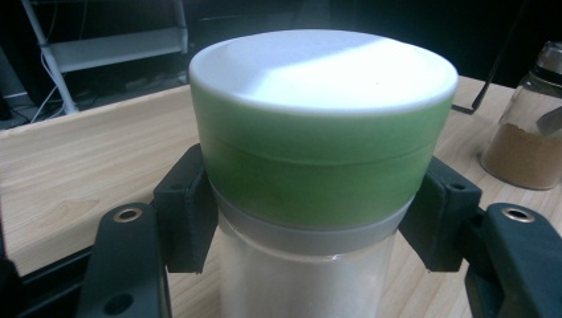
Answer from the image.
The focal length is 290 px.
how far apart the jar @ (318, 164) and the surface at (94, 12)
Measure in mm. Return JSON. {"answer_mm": 2009}
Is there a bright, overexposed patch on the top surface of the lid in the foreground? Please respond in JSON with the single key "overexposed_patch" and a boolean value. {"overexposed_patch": true}
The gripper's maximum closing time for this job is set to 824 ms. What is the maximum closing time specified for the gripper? 824 ms
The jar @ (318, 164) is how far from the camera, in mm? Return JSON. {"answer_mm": 56}
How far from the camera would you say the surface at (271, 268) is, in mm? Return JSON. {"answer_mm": 74}
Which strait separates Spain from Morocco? The Strait of Gibraltar
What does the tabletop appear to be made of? Wood or wood-effect laminate
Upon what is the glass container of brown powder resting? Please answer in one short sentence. The glass container of brown powder is resting on the table.
